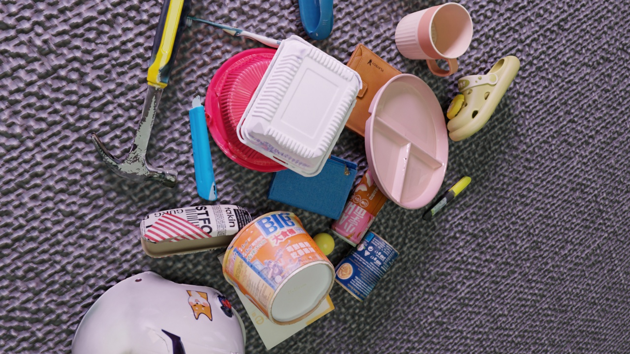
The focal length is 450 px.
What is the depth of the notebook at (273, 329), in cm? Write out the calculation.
Opposite edges: (243, 307), (334, 307)
Actual span across the line of sight: about 15.9 cm
Span in the image = 334 - 243 = 91 px
Depth = focal length * actual span / span in the image = 450 * 15.9 / 91 = 78.6 cm
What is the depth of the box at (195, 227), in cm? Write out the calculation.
Opposite edges: (141, 236), (251, 220)
Actual span across the line of sight: about 17.1 cm
Span in the image = sqrt((251 - 141)^2 + (236 - 220)^2) = 111 px
Depth = focal length * actual span / span in the image = 450 * 17.1 / 111 = 69.3 cm
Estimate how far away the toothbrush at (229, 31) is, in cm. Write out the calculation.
Opposite edges: (187, 18), (279, 45)
Actual span across the line of sight: about 14.4 cm
Span in the image = sqrt((279 - 187)^2 + (45 - 18)^2) = 96 px
Depth = focal length * actual span / span in the image = 450 * 14.4 / 96 = 67.5 cm
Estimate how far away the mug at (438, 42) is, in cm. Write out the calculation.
Opposite edges: (395, 39), (471, 39)
Actual span across the line of sight: about 12.8 cm
Span in the image = 471 - 395 = 76 px
Depth = focal length * actual span / span in the image = 450 * 12.8 / 76 = 75.8 cm
